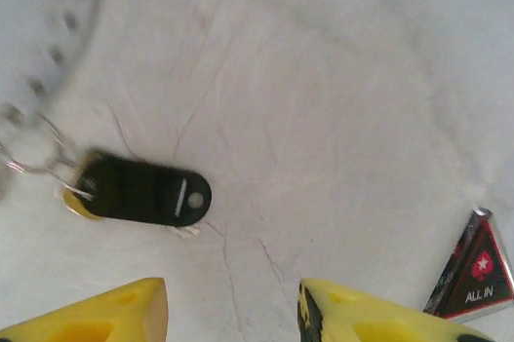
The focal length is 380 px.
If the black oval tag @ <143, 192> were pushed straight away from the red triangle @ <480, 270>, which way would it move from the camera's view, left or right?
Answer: Left.
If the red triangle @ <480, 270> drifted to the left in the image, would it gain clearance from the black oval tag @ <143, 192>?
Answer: No.
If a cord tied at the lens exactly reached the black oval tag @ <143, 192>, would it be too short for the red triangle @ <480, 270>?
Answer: Yes.
